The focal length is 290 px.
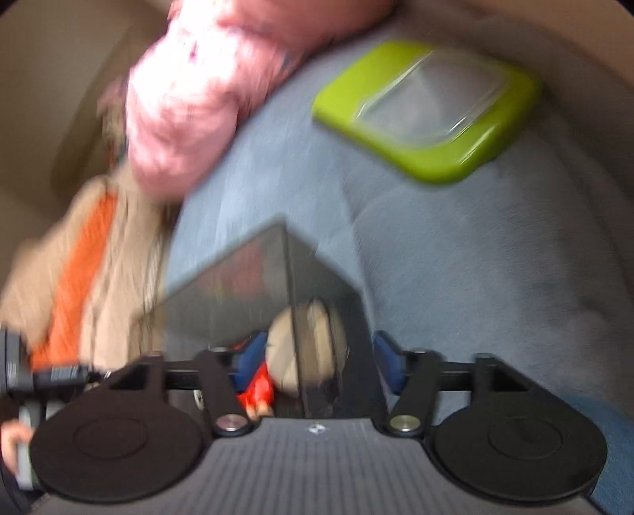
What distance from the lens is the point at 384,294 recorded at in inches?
11.40

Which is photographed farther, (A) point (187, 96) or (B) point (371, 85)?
(A) point (187, 96)

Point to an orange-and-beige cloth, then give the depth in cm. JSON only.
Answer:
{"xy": [79, 258], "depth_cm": 71.7}

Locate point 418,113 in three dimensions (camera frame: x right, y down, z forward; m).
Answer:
(0.127, -0.206, 0.329)

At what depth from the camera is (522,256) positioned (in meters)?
0.215

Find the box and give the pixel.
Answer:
(237, 285)

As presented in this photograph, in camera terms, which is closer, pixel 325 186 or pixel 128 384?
pixel 128 384

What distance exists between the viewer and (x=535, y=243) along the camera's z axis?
0.210m

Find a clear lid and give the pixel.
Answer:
[428,106]

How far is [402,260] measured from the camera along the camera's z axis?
29.0 cm

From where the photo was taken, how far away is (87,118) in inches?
55.16

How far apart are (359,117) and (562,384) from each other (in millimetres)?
414

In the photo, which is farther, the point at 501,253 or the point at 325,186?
the point at 325,186

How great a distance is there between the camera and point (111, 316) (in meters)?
0.726

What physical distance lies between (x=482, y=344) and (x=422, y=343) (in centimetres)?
5.5

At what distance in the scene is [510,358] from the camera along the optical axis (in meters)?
0.194

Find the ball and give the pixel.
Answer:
(300, 349)

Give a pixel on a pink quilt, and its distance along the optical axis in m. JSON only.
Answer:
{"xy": [206, 91], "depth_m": 0.539}

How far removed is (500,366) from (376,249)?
24.5 centimetres

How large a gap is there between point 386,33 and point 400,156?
17.92 inches

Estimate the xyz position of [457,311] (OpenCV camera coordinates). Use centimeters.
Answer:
(12.0, 3.4, 23.6)

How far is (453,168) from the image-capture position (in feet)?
0.894

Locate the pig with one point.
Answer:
[260, 390]
